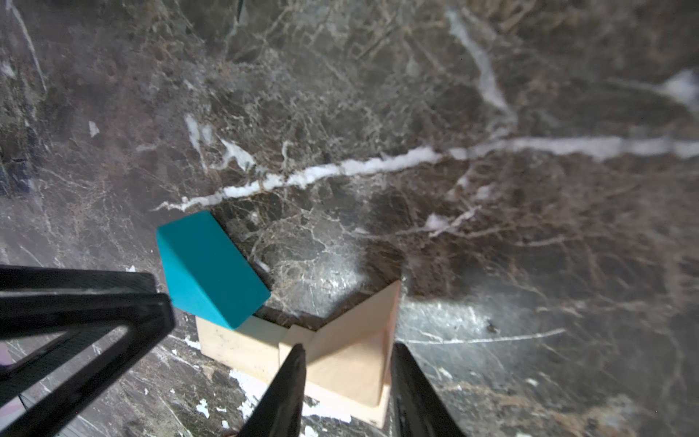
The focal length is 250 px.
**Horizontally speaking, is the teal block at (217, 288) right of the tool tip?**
no

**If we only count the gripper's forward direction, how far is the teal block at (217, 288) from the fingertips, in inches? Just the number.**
1.1

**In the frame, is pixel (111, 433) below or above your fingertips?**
below

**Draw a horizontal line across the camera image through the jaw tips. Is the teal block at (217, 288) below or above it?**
above

